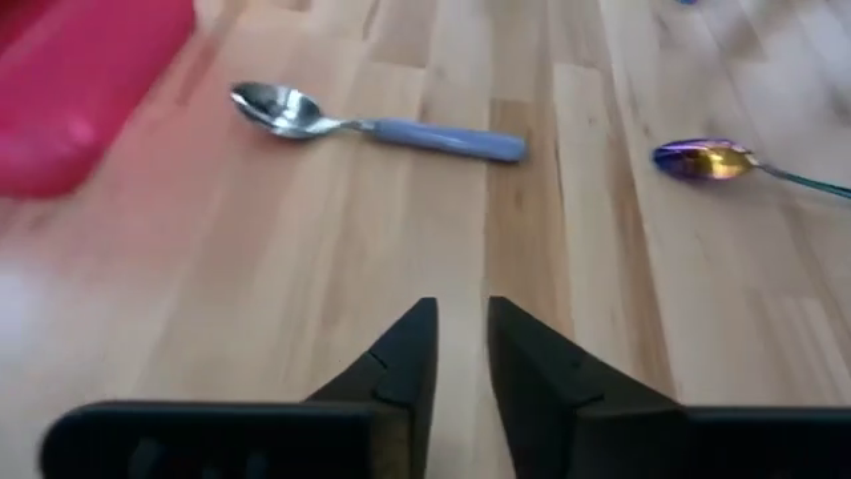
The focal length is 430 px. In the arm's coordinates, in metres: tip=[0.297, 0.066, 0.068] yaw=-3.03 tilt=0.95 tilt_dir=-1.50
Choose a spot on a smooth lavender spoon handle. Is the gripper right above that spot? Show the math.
Smooth lavender spoon handle: pixel (488, 145)
Going straight down, the gripper lands at: (442, 399)
Error right in the picture ≈ 0.028 m
Error up in the picture ≈ 0.138 m
Picture right, in the arm's axes = (cos(yaw), sin(yaw)) = (cos(-3.03), sin(-3.03)) = (-0.994, -0.111)
Picture up, in the arm's axes = (-sin(yaw), cos(yaw)) = (0.111, -0.994)
Move = error right × picture right + error up × picture up = 0.028 × (-0.994, -0.111) + 0.138 × (0.111, -0.994) = (-0.013, -0.140) m
Target = tip + move = (0.297, 0.066) + (-0.013, -0.140) = (0.284, -0.074) m
Length of the move = √((-0.013)² + (-0.140)²) = 0.141 m
Lined up (within 0.02 m)? 0.141 ≥ 0.02, so no
